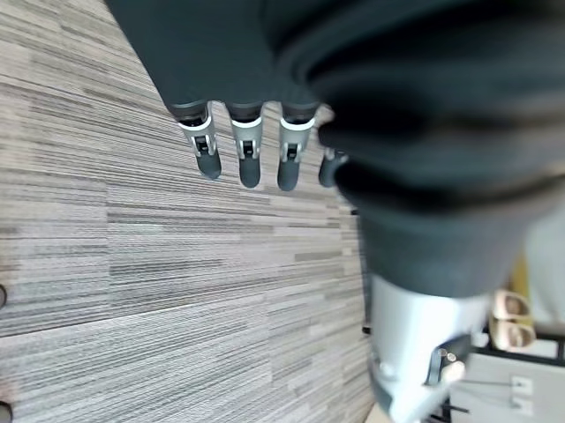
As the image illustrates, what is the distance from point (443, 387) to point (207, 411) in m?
0.752

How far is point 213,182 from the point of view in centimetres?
73.9

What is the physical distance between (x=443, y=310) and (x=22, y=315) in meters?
0.642

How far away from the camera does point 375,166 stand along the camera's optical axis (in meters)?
0.060

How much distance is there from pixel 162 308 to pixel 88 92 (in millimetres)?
478

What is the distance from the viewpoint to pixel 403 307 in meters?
0.078

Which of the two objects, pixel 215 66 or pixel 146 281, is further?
pixel 146 281

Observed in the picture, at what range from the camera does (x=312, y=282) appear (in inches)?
38.96

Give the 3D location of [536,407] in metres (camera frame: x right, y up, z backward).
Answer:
(1.276, -0.925, -1.390)

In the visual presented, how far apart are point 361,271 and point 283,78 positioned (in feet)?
4.008

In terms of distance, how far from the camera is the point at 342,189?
7.3cm

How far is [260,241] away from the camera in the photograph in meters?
0.839

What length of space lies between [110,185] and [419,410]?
2.111ft

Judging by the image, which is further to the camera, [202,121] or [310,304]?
[310,304]

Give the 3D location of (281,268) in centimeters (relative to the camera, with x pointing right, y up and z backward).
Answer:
(-2.4, -13.0, -88.9)

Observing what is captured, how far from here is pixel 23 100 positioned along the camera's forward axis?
476 millimetres

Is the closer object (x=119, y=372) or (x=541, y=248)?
(x=119, y=372)

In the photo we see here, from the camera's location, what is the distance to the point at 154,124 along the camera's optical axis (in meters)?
0.638

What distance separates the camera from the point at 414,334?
0.270 ft

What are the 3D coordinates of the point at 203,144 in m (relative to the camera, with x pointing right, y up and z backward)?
(-0.043, 0.042, -0.137)

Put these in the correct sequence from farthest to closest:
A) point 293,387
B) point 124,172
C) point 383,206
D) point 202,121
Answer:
point 293,387
point 124,172
point 202,121
point 383,206

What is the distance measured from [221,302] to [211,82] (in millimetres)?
715

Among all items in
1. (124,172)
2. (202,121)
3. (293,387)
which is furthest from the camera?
(293,387)
